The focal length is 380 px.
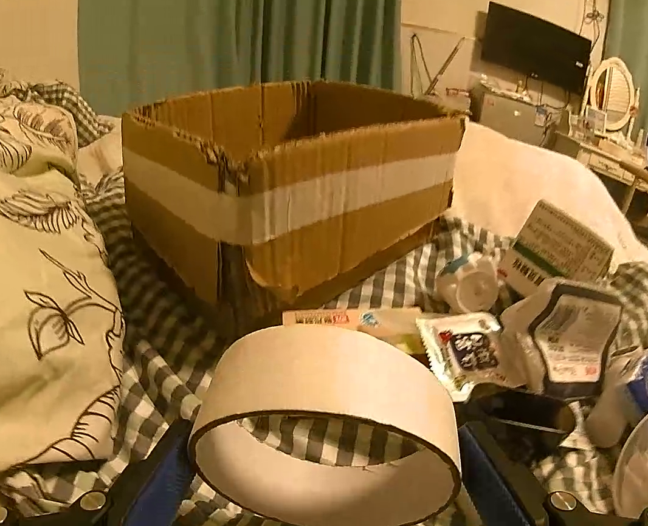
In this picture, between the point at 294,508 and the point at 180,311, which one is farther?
the point at 180,311

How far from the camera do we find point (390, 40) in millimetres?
1909

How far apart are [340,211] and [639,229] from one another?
2274 mm

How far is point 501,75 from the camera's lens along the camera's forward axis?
2.020m

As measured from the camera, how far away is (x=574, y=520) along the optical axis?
53mm

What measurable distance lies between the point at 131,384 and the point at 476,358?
215 millimetres

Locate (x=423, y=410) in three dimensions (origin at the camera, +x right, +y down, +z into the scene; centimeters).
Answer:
(2.5, 3.6, 8.6)

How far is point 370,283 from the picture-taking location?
327mm

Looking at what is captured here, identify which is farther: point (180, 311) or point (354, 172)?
point (180, 311)

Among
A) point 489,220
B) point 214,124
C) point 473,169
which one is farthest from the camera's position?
point 473,169

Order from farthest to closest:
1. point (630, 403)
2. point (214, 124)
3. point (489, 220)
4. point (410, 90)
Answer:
point (410, 90), point (489, 220), point (214, 124), point (630, 403)

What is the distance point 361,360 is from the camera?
9.0 centimetres

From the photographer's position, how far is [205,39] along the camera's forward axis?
1434mm

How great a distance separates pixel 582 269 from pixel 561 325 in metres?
0.052

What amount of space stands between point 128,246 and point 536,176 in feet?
2.148

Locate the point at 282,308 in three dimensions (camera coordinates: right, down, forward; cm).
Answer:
(-2.8, 3.0, 24.9)

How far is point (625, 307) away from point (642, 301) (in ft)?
0.069

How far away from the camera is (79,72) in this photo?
934mm

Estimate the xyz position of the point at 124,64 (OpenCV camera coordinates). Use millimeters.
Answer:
(-744, -793, 1135)

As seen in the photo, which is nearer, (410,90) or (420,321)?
(420,321)

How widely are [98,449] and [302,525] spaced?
9.6cm

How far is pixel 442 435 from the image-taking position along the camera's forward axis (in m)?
0.084

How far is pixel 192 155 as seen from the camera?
19.0cm
